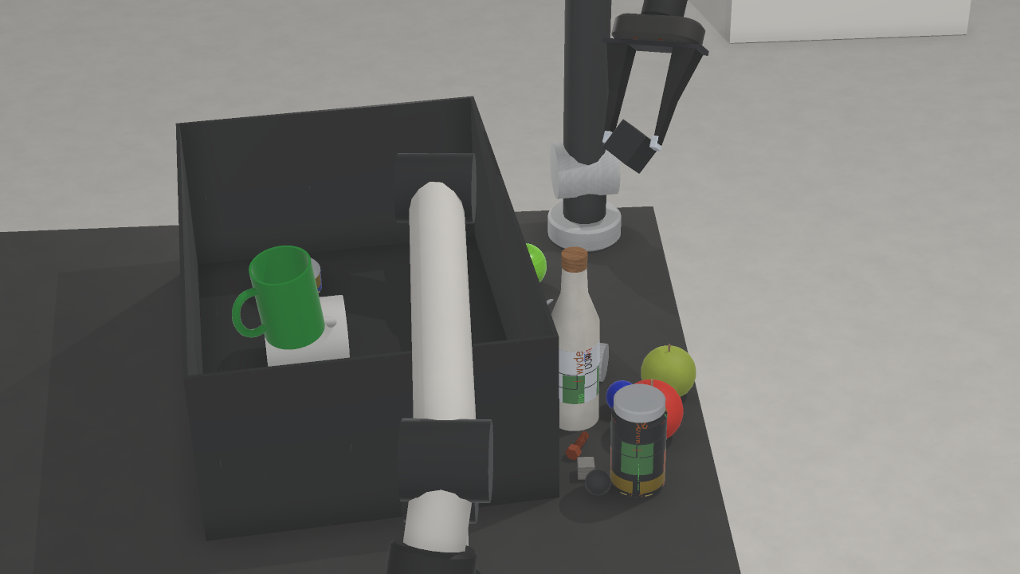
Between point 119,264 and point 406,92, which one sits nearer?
point 119,264

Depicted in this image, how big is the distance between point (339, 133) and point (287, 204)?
0.129 metres

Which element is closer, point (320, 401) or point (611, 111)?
point (320, 401)

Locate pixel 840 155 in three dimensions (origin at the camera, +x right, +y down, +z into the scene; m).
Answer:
(0.769, -0.307, 4.122)

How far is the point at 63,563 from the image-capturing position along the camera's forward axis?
193.9 centimetres

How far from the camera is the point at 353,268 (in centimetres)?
244.7

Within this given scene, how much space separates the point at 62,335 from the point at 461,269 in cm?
92.3

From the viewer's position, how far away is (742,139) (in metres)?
4.199

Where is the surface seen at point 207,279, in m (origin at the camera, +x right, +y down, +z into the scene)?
(-0.415, -0.010, 2.429)

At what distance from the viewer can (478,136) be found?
2.359m

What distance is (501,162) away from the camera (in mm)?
4121

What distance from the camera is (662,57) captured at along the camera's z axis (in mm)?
4595

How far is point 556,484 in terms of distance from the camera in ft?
6.594

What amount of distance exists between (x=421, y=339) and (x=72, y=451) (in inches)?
29.97

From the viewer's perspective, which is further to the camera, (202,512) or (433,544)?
(202,512)

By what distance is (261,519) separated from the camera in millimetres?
1964

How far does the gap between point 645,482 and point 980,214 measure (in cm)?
210.9
